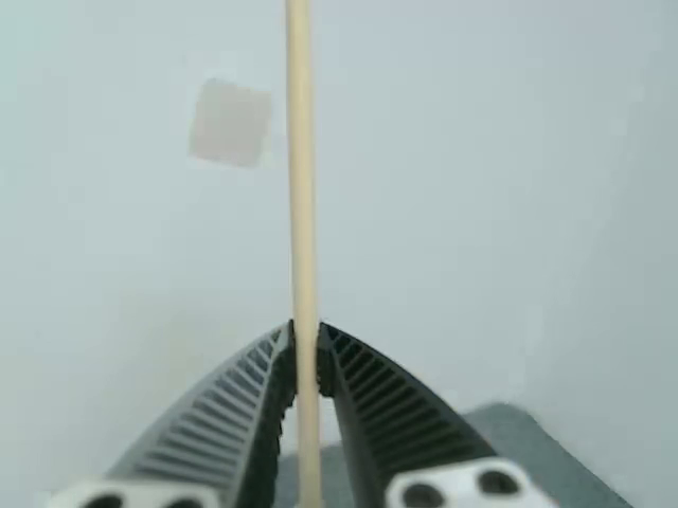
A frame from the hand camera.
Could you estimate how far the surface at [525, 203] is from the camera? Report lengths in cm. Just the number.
57.1
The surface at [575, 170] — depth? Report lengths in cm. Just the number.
59.0
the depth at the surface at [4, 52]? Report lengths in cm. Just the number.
27.4
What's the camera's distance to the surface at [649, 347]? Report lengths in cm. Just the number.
58.9
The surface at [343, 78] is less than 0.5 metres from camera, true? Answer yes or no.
yes
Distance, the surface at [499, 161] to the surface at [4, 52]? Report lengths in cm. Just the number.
43.8
